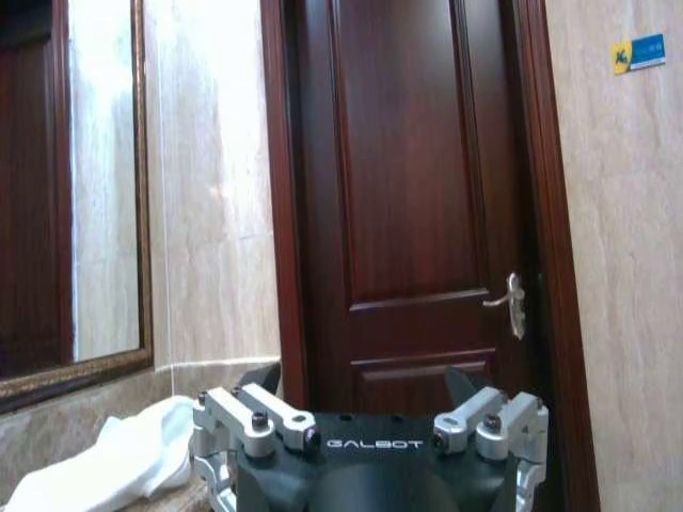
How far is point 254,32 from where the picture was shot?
1.16 meters

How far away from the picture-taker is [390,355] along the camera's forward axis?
109.0cm

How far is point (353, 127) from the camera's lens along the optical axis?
1.15 m

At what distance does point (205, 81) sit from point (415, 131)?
0.72m

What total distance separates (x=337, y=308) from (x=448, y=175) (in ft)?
1.55

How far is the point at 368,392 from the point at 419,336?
20.8 centimetres

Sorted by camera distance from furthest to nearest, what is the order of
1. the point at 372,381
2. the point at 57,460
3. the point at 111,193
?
the point at 111,193, the point at 372,381, the point at 57,460

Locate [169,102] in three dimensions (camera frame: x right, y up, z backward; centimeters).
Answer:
(-60.1, 40.3, -119.4)

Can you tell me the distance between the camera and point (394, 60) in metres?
1.14

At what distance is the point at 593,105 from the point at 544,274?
14.35 inches

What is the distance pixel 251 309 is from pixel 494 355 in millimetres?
747

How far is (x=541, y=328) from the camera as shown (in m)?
0.96

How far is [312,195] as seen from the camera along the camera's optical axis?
3.815 feet

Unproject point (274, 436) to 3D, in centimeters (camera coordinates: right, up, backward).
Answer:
(-2.6, -4.9, -12.9)

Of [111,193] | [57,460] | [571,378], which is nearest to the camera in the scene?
[57,460]

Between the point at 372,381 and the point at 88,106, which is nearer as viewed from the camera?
the point at 372,381

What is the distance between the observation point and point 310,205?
1.16 meters

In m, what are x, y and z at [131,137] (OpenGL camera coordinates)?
(-0.663, 0.286, -1.085)

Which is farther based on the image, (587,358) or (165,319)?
(165,319)

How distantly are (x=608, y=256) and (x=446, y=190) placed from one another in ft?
1.45

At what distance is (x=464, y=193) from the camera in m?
1.07

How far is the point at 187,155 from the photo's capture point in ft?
3.82

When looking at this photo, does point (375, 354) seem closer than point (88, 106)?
Yes
